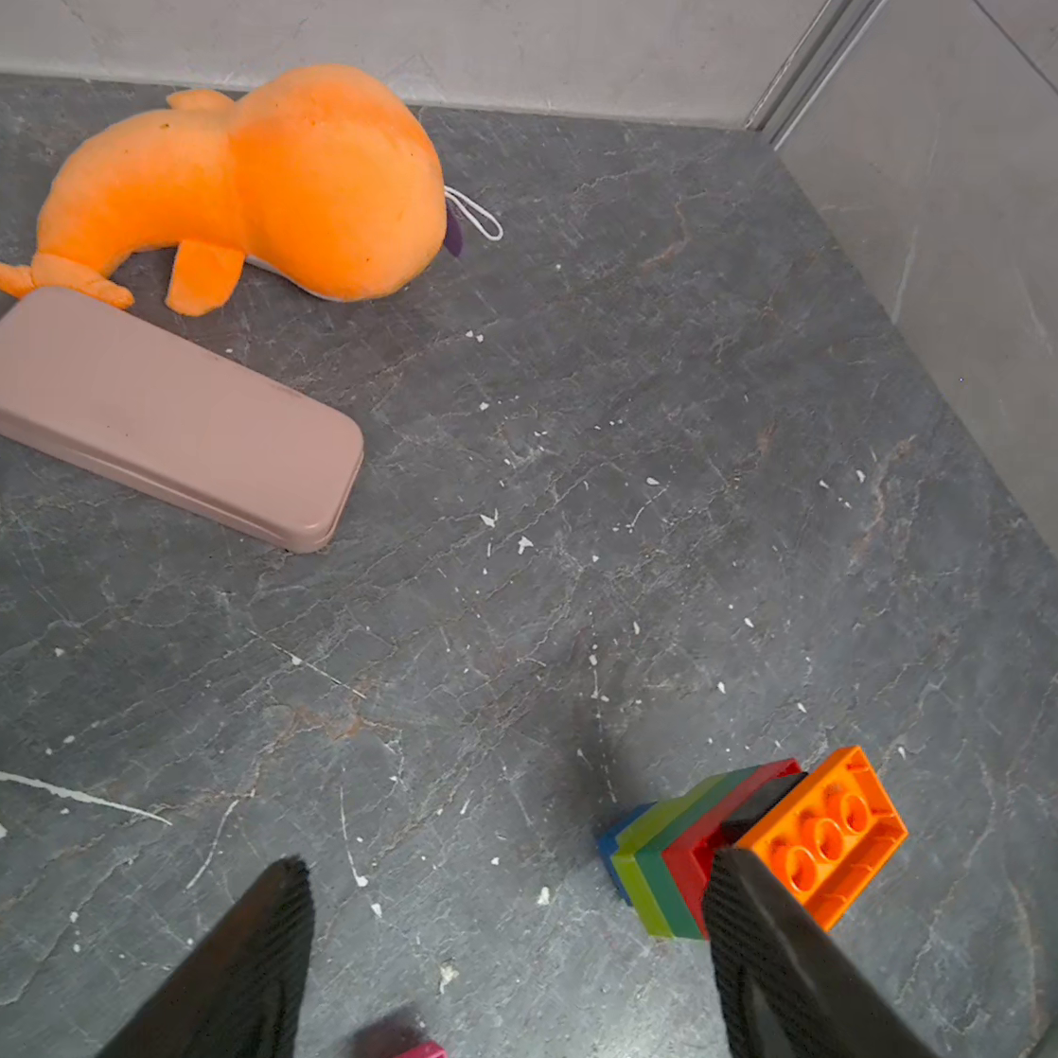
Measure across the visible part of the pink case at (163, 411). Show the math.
True size ≈ 6.9 cm
Edges: (132, 486), (192, 344)
Size in the image = √((192 - 132)² + (486 - 344)²) = 154 px
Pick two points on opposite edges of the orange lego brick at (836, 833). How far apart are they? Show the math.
True size ≈ 3.7 cm
Edges: (792, 791), (877, 872)
Size in the image = √((877 - 792)² + (872 - 791)²) = 117 px
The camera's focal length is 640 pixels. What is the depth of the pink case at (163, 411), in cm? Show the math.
Depth = focal length · true size / size in the image = 640 · 6.9 / 154 = 28.7 cm
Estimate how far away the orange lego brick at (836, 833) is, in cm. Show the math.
Depth = focal length · true size / size in the image = 640 · 3.7 / 117 = 20.2 cm
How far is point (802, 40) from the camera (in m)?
0.660
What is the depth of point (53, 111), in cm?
36.4
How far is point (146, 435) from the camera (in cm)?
27.8
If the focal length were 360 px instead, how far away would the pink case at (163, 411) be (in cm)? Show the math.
Depth = focal length · true size / size in the image = 360 · 6.9 / 154 = 16.1 cm
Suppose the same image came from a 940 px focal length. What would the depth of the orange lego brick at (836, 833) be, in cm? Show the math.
Depth = focal length · true size / size in the image = 940 · 3.7 / 117 = 29.7 cm
